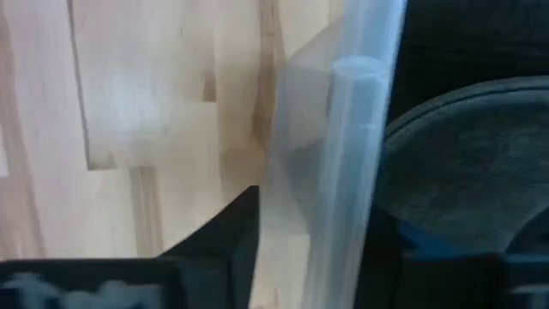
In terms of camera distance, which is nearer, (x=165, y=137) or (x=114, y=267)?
(x=114, y=267)

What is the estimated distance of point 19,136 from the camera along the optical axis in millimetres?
172

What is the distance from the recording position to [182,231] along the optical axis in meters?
0.211

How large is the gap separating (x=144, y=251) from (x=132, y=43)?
5.76 inches

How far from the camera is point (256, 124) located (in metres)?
0.213

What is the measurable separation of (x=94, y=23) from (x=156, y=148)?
0.086 metres

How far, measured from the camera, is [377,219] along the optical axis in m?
0.079

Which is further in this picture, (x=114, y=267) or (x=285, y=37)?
(x=285, y=37)

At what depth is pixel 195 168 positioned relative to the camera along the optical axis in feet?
0.675

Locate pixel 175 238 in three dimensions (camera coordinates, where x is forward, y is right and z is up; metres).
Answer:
(0.210, -0.074, -0.063)

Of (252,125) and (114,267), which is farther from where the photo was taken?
(252,125)

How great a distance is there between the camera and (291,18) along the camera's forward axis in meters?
0.207

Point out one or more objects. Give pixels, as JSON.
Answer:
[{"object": "dark hat", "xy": [463, 146]}]

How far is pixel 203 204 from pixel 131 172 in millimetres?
56

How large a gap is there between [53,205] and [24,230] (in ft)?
0.078

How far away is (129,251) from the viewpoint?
7.99 inches

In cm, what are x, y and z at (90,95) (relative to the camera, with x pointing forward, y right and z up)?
(17.9, -11.9, 3.8)

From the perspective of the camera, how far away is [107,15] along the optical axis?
0.175 meters
